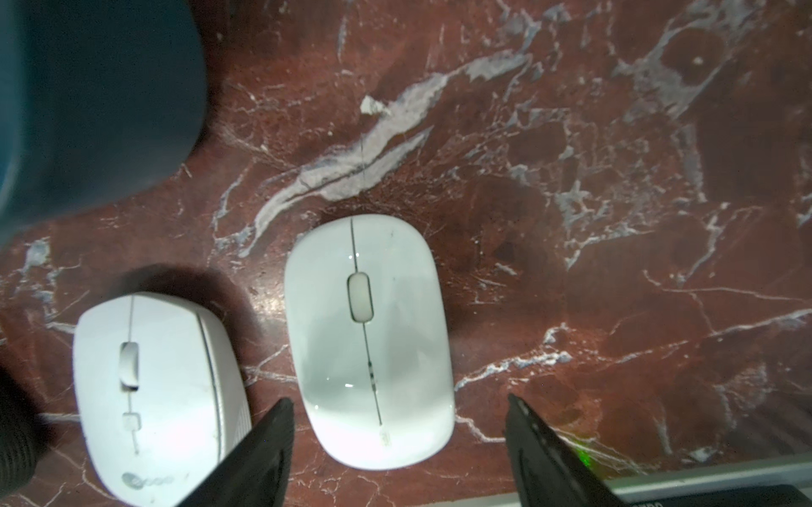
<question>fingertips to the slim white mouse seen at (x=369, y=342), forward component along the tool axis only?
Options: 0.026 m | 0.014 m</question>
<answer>0.014 m</answer>
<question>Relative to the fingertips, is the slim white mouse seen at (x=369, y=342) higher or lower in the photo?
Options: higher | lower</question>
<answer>higher</answer>
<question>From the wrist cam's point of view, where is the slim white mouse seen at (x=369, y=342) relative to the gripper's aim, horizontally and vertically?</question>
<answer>Left 0.012 m / up 0.016 m.</answer>
